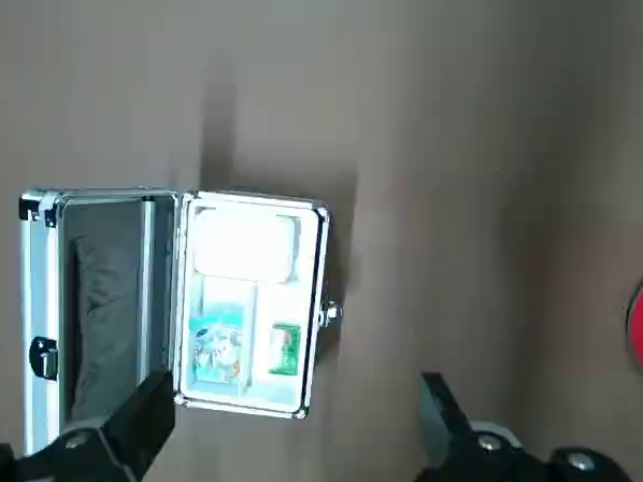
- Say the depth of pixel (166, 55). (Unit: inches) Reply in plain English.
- Estimated at 21.5 inches.
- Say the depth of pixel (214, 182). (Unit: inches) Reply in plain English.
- Estimated at 22.3 inches.
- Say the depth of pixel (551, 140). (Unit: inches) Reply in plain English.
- Estimated at 21.4 inches.
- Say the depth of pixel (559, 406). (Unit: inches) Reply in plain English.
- Estimated at 23.4 inches.
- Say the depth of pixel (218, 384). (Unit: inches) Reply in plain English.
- Estimated at 19.9 inches.
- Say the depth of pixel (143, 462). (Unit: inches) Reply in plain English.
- Estimated at 4.6 inches.
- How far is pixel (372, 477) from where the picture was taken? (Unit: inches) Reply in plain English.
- The depth is 24.5 inches.
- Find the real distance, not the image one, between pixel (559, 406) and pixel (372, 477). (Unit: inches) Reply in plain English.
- That's roughly 11.5 inches.
